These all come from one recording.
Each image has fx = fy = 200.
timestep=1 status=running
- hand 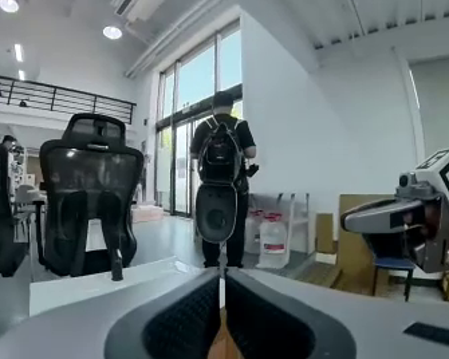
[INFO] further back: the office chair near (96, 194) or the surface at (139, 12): The surface at (139, 12).
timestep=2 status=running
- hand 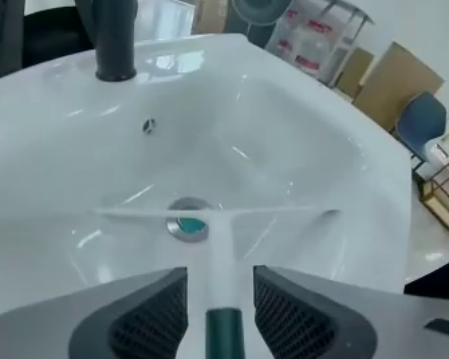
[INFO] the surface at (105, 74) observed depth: 0.18 m.
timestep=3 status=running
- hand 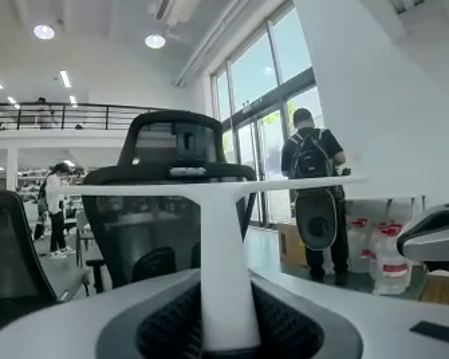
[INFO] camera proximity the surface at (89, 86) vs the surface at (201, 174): The surface at (201, 174).
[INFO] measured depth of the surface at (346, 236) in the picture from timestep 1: 2.11 m.
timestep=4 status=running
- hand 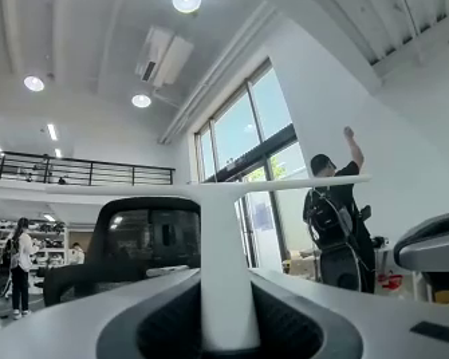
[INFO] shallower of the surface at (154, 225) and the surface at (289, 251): The surface at (154, 225).
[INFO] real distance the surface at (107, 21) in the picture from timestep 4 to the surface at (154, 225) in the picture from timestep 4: 5.43 m.
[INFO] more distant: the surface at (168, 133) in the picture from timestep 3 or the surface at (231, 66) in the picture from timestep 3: The surface at (231, 66) in the picture from timestep 3.
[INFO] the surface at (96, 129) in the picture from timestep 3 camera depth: 4.92 m.
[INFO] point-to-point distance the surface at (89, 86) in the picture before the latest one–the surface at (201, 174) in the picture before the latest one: 6.31 m.
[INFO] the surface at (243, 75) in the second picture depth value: 0.30 m.
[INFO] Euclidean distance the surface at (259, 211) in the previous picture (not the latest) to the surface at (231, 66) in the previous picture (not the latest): 3.75 m.
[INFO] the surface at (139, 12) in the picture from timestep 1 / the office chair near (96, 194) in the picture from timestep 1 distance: 5.36 m.
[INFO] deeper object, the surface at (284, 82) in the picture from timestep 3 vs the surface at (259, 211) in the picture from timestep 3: The surface at (259, 211) in the picture from timestep 3.
